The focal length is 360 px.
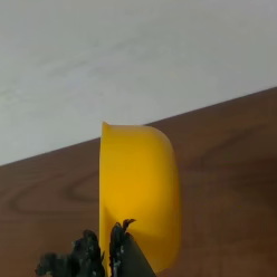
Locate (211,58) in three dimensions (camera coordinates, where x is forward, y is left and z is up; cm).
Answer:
(49.8, -9.6, 10.7)

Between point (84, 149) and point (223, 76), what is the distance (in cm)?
24.6

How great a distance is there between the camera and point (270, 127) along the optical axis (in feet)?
1.566

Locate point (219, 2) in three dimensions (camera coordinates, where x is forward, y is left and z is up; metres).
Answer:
(0.448, -0.096, 0.163)

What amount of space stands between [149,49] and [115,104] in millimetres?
105

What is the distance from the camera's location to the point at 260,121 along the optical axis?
19.35 inches

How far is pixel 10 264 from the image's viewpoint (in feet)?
1.605

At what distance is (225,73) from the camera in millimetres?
512

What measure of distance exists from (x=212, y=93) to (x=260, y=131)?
9.2cm

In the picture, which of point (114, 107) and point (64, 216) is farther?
point (114, 107)

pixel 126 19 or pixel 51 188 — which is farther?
pixel 51 188

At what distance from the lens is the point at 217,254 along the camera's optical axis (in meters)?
0.387

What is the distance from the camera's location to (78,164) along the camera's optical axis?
578 mm

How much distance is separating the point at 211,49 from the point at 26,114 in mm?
301

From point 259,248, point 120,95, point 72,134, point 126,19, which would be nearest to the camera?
point 259,248

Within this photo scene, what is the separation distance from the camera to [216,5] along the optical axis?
0.451 meters

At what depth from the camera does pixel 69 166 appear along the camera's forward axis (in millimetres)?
583

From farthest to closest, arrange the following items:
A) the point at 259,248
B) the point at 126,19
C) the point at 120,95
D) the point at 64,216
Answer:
the point at 120,95, the point at 64,216, the point at 126,19, the point at 259,248

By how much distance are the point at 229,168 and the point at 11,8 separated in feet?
1.127

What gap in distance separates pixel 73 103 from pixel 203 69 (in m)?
0.200

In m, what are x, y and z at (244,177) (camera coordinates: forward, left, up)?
(0.441, -0.121, -0.045)

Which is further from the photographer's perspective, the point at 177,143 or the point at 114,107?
the point at 114,107

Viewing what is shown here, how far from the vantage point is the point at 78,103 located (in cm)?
55.7
